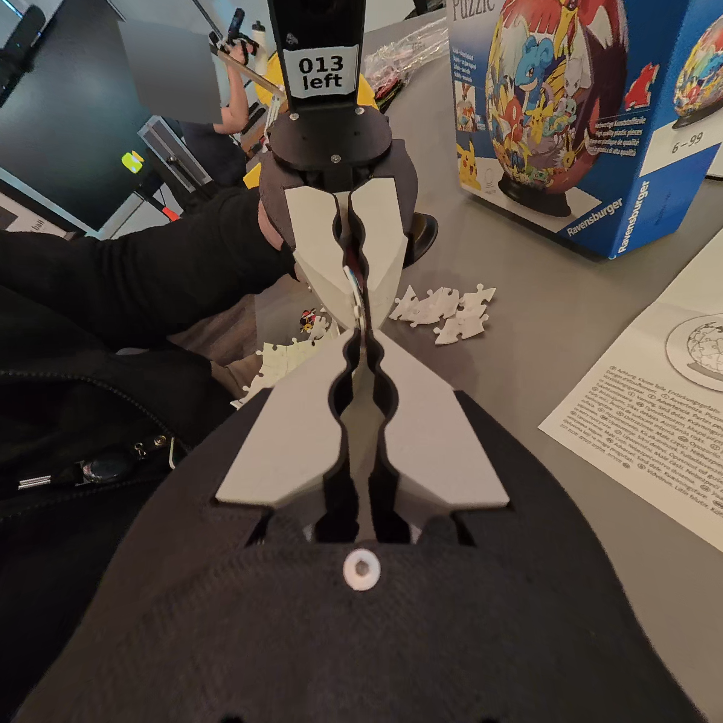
The surface at 483,4 to the surface at 386,156, how far?
(A) 13.8 cm (B) 6.6 cm
Answer: (A)
The surface at 437,487 to the surface at 616,684, how far?
(A) 6.9 cm (B) 3.5 cm
Answer: (B)
The surface at 203,189 to the surface at 589,147, how far?
(A) 114.7 cm (B) 69.4 cm (C) 189.5 cm
Answer: (C)
depth from camera for the surface at 483,4
(A) 20.5 cm (B) 75.2 cm (C) 144.2 cm (D) 39.3 cm
Answer: (A)
How far back from the lens is the surface at 203,189?
(A) 228.9 cm (B) 79.1 cm (C) 112.7 cm (D) 160.6 cm
Answer: (D)
Report the depth value at the surface at 386,156.
(A) 10.5 cm (B) 18.2 cm
Answer: (B)
How do the surface at 616,684 and the surface at 437,487 compare, which is closer to the camera?
(A) the surface at 437,487 (B) the surface at 616,684
Answer: (B)
